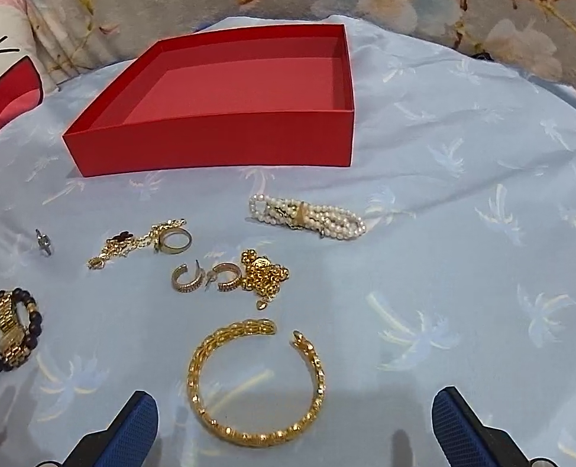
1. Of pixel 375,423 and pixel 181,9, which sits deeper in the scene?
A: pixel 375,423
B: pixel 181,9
B
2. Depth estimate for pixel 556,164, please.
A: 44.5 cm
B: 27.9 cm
B
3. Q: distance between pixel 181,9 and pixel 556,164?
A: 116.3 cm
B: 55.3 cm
B
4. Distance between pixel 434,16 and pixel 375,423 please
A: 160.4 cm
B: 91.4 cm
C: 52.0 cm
C
